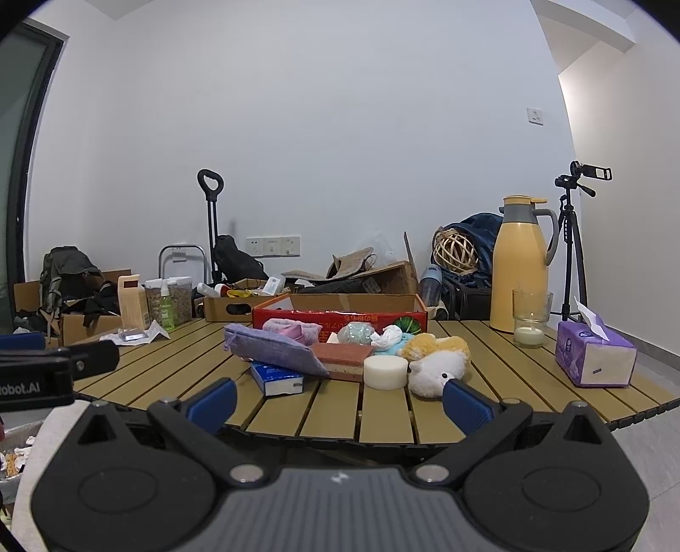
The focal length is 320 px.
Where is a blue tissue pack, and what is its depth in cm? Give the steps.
Pixel: (276, 378)
Opposite edges: (272, 397), (279, 367)
Size in pixels = sqrt((279 - 272)^2 + (397 - 367)^2) = 31 px
Real size: about 3.9 cm
Depth = focal length * real size / size in pixels = 320 * 3.9 / 31 = 40.3 cm
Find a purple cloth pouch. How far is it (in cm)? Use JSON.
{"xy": [276, 353], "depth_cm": 38.7}
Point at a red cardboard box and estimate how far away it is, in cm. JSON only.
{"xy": [340, 316], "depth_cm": 55.8}
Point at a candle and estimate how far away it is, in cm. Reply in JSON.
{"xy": [529, 325], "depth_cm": 52.6}
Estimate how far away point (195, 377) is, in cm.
43.7
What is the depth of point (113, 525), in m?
0.03
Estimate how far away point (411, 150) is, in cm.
124.7
